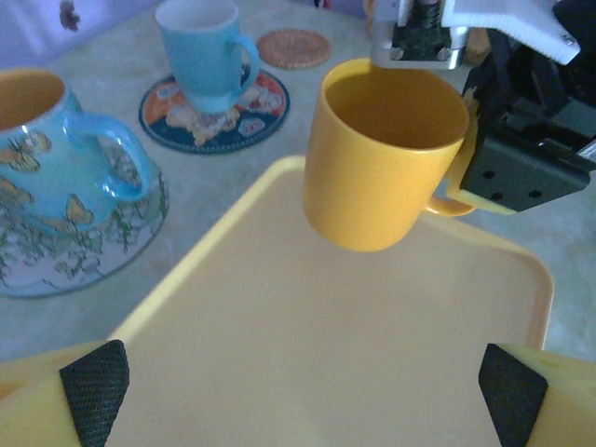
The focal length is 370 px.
Q1. Determine if the yellow cup at <382, 159> is positioned left of the end effector.
1. No
2. Yes
A1. 1

Q2. Tell me how far into the scene the yellow cup at <382, 159> sits, measured from the camera.
1. 19 in
2. 11 in
3. 7 in
A2. 3

